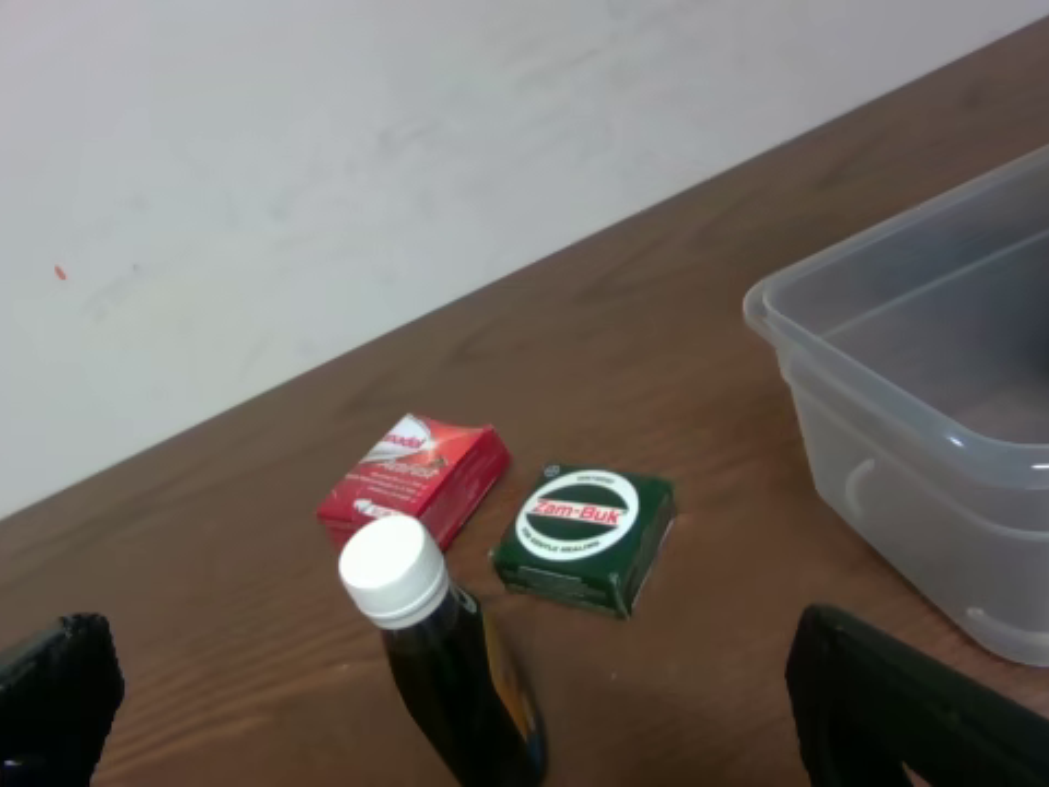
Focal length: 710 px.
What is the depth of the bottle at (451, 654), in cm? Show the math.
True size: about 3.5 cm
Edge pixels: (396, 685), (492, 632)
Size in pixels = sqrt((492 - 396)^2 + (685 - 632)^2) = 110 px
Distance = focal length * true size / size in pixels = 710 * 3.5 / 110 = 22.6 cm
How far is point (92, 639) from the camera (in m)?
0.090
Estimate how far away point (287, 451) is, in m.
0.542
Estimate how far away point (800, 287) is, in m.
0.280
